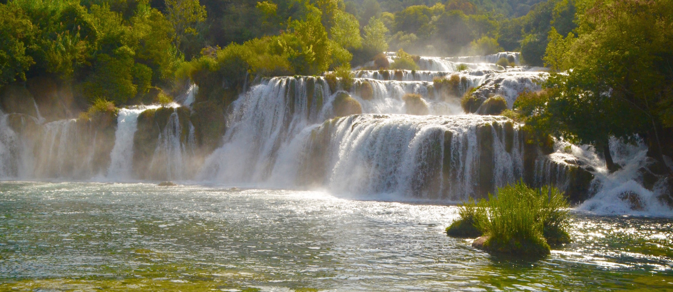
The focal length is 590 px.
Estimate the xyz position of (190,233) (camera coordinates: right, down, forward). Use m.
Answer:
(-4.08, 2.43, 16.52)

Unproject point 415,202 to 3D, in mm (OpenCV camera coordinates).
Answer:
(3249, 2327, 24312)

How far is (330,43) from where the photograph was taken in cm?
4669

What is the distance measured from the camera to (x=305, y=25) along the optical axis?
43406mm

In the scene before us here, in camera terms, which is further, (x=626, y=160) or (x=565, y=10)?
(x=565, y=10)

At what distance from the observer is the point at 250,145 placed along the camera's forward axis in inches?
1433

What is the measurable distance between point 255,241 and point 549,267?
7172 millimetres

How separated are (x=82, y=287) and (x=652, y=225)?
16.6 m

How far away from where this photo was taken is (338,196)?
26.6 m

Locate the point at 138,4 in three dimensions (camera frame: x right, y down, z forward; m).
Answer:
(-18.16, -12.95, 54.28)

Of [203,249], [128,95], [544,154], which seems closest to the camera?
[203,249]

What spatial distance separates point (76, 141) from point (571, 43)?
1187 inches

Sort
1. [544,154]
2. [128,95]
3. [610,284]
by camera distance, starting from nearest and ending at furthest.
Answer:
[610,284]
[544,154]
[128,95]

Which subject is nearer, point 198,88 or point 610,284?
point 610,284

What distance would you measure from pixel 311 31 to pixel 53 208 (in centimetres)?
2582

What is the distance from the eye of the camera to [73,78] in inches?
1700

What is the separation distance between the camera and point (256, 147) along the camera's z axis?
36188 mm

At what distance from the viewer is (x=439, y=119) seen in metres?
28.2

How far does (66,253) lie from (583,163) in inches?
794

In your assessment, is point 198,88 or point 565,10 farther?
point 565,10

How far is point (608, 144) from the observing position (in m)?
25.2

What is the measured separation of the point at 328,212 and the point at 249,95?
1838cm

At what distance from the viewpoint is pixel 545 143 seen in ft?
85.1
